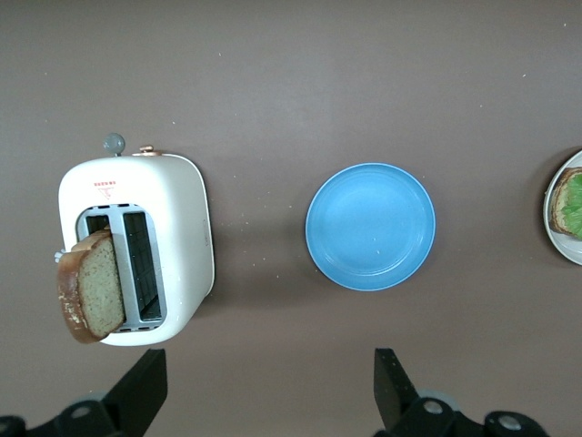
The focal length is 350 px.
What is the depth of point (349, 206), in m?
0.546
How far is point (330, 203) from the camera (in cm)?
54.3
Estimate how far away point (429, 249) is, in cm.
54.3
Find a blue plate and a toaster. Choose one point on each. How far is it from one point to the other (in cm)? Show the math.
Blue plate: at (370, 225), depth ~ 55.3 cm
Toaster: at (146, 195), depth ~ 38.6 cm
Gap across the image ~ 28.4 cm
Depth gap = 55.3 - 38.6 = 16.7 cm
Straight-line distance = sqrt(gap across the image**2 + depth gap**2) = sqrt(28.4**2 + 16.7**2) = 32.9 cm
